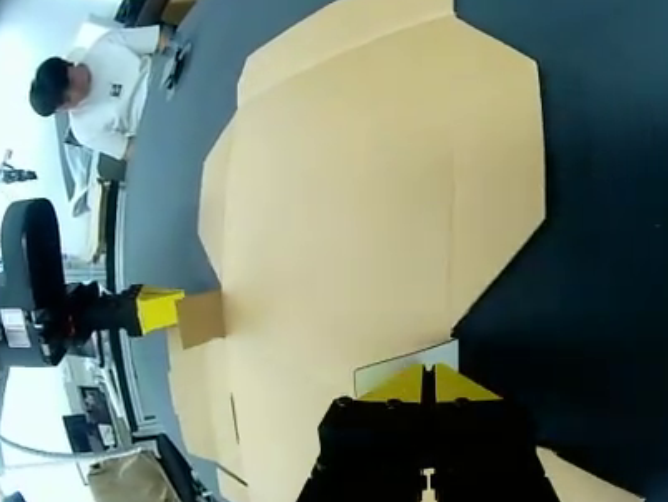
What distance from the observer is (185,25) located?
0.481 meters

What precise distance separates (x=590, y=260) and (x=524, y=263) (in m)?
0.023

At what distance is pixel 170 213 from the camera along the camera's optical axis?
37.5 centimetres

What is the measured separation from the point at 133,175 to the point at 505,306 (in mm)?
670

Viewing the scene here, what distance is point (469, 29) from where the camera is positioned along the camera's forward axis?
0.387 feet

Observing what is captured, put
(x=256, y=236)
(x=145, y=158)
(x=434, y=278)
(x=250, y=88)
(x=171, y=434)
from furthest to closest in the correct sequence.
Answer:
1. (x=145, y=158)
2. (x=171, y=434)
3. (x=250, y=88)
4. (x=256, y=236)
5. (x=434, y=278)

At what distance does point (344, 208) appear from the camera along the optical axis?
165mm

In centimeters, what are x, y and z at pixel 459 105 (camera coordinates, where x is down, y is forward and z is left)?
(-5.7, 12.1, -4.7)

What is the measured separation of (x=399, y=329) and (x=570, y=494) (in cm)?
9.9

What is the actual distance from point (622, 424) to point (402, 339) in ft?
0.305

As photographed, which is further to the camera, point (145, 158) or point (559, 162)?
point (145, 158)

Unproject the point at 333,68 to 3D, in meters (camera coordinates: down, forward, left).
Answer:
(-0.101, 0.178, 0.005)

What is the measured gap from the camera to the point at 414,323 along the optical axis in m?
0.136

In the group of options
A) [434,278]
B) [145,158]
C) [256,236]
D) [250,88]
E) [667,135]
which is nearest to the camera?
[667,135]

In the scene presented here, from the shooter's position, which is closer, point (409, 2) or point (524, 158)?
point (524, 158)

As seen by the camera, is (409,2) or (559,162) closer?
(559,162)

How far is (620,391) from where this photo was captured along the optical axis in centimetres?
7.8

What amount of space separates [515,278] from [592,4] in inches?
4.45

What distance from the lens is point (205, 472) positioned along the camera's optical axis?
35.2 centimetres

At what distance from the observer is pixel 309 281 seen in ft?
0.601

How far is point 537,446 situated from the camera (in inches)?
3.84

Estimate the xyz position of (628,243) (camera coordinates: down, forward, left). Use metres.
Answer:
(-0.001, 0.079, -0.089)

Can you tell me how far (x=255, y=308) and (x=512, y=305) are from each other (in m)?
0.164
